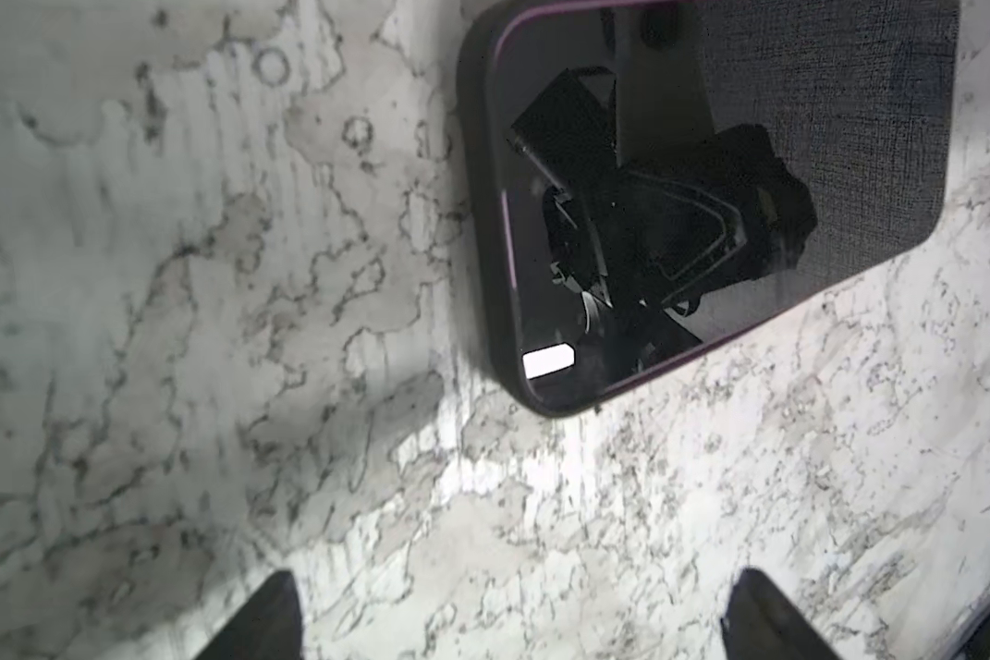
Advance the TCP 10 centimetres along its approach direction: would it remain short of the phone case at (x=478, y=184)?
No.
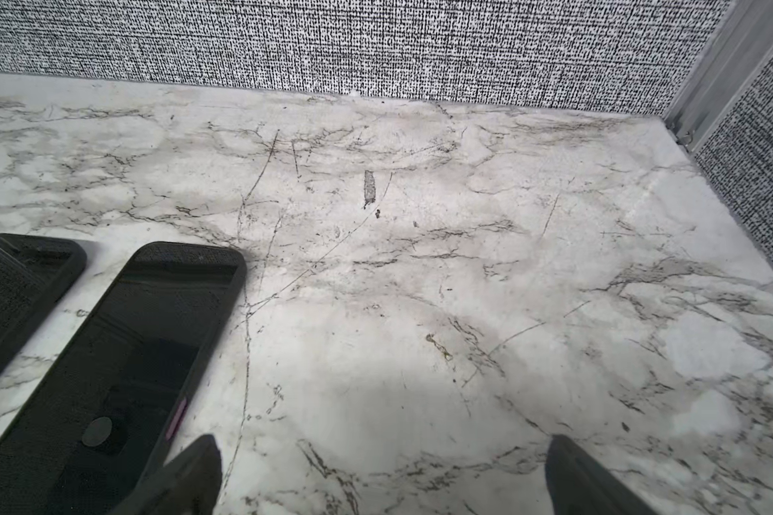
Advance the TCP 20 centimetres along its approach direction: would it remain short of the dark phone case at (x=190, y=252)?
No.
